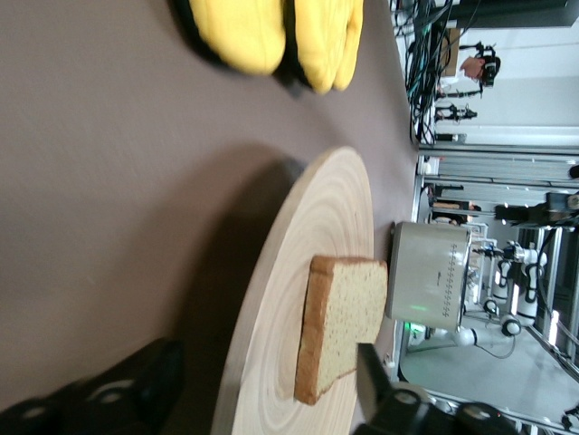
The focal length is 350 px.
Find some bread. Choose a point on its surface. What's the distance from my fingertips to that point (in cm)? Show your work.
Where the fingertips would meet: pixel (270, 354), depth ~ 16.4 cm
Bread: pixel (346, 287), depth ~ 28.0 cm
Ahead = object depth - fingertip depth = 28.0 - 16.4 = 11.6 cm
Right of the fingertips ~ 5.4 cm
Down from the fingertips ~ -0.9 cm
Straight-line distance = sqrt(ahead**2 + right**2 + down**2) = sqrt(11.6**2 + 5.4**2 + (-0.9)**2) = 12.8 cm
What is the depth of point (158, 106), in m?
0.133
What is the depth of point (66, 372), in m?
0.109
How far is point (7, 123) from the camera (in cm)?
8.7
